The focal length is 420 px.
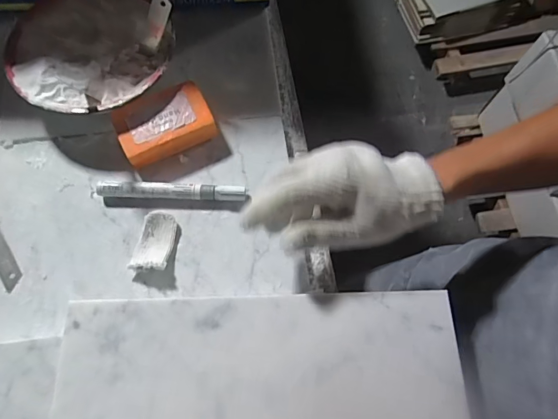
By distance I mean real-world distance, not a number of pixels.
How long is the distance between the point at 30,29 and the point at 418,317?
0.47 meters

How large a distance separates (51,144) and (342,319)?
1.143 ft

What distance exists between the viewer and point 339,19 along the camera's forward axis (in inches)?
56.03

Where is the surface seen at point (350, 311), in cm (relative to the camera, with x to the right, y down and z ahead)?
(5.7, 8.2, 33.4)

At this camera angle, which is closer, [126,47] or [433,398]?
[433,398]

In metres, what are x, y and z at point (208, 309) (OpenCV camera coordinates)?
(-0.056, 0.080, 0.332)

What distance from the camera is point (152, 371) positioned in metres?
0.32

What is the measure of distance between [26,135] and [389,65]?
126.2 centimetres

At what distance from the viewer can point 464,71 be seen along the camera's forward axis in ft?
4.52

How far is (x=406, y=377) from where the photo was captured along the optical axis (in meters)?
0.32

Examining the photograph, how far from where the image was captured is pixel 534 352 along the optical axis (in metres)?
0.32

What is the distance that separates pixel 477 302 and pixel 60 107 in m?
0.43

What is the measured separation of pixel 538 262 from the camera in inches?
13.90

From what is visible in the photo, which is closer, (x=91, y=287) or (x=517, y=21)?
(x=91, y=287)

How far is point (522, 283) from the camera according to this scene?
35.5 cm

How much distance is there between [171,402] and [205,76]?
13.18 inches

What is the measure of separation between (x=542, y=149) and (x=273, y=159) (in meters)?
0.24

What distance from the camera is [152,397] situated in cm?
30.8

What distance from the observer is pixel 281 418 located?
307 millimetres

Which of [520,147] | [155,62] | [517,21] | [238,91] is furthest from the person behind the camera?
[517,21]

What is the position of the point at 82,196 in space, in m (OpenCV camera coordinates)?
(-0.197, -0.013, 0.417)

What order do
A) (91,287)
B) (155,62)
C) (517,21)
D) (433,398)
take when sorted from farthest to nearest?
1. (517,21)
2. (155,62)
3. (91,287)
4. (433,398)

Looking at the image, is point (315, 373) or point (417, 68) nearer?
point (315, 373)
